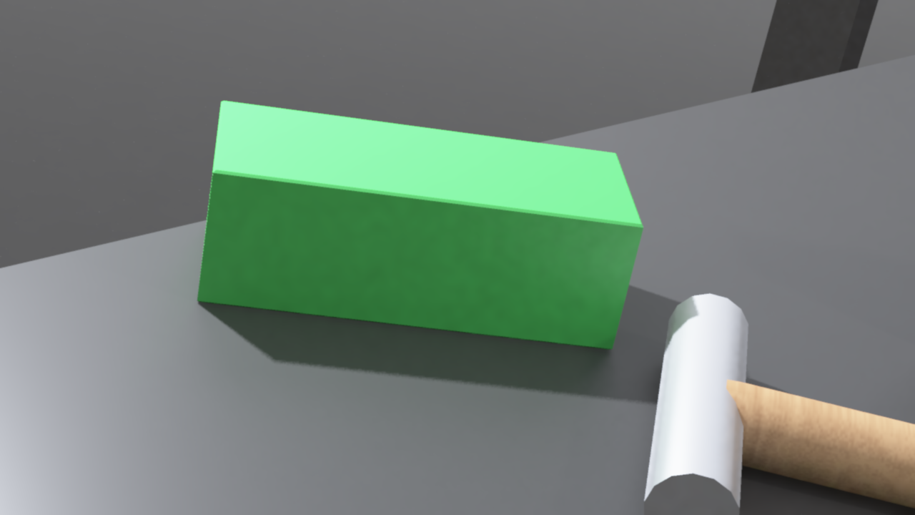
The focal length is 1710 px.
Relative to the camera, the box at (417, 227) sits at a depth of 55 centimetres.
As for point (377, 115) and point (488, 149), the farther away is point (377, 115).
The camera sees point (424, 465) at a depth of 50 centimetres.
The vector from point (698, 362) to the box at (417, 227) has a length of 10 centimetres.
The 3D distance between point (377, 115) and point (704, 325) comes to 204 centimetres.
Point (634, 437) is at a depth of 53 centimetres.
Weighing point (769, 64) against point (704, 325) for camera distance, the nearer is point (704, 325).
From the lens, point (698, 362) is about 53 centimetres away.
